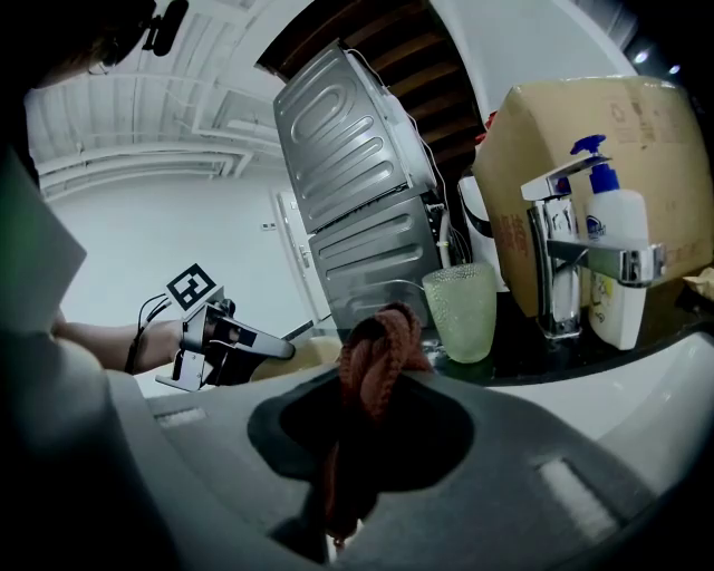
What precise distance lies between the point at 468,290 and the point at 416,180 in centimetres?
45.2

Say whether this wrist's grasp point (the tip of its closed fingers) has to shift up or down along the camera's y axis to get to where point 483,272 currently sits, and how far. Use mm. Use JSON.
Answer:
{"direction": "up", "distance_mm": 61}

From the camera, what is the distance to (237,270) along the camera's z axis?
1.69 m

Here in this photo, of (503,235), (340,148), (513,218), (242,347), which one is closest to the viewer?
(242,347)

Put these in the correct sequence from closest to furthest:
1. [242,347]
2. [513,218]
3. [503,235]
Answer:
[242,347] → [513,218] → [503,235]

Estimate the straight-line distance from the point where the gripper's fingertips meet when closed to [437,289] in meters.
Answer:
0.12

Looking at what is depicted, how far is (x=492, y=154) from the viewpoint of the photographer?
10.21 inches

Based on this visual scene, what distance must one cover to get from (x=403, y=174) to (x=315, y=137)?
419 millimetres

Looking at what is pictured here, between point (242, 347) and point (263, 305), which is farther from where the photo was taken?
point (263, 305)

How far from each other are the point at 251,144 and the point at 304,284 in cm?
194.5

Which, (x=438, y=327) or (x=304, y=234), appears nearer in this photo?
(x=438, y=327)

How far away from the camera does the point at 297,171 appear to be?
2.105ft

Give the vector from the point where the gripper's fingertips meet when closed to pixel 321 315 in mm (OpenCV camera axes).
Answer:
(-587, 460, 2399)

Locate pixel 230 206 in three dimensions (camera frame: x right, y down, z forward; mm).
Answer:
(-1600, -914, 1672)

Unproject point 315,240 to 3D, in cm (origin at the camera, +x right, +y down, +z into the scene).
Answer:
(-19.6, -17.6, 69.9)

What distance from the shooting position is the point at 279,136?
0.64 m

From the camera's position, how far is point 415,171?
45.0 cm

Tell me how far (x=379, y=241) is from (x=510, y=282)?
47.8 cm

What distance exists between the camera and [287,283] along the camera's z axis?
7.178 feet

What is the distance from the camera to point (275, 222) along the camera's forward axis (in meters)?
2.16

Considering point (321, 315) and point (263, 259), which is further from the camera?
point (321, 315)

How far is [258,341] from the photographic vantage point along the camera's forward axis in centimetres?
19.1

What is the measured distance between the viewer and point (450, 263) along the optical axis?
467 mm

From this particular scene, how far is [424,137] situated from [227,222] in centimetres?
240.9

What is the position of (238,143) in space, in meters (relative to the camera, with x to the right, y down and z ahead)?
(-1.370, -1.543, 1.319)

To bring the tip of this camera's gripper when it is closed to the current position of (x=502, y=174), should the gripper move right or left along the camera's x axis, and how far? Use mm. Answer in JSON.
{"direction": "right", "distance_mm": 306}

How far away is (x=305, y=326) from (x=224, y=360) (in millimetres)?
2260
